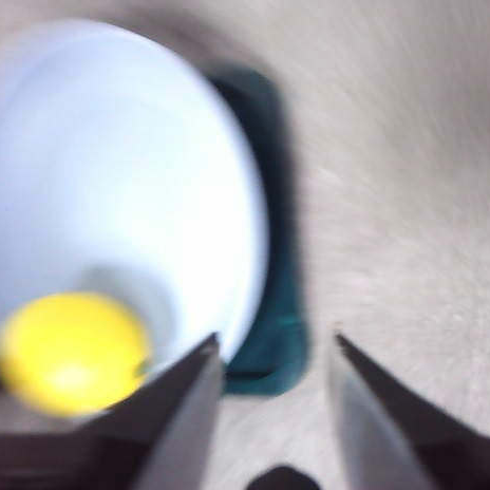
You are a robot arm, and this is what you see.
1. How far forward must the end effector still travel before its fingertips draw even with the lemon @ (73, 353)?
8.5 centimeters forward.
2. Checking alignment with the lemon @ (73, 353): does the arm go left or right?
Confirmed: left.
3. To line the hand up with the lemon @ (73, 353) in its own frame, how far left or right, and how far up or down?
It's 9.4 centimeters left and 5.2 centimeters down.
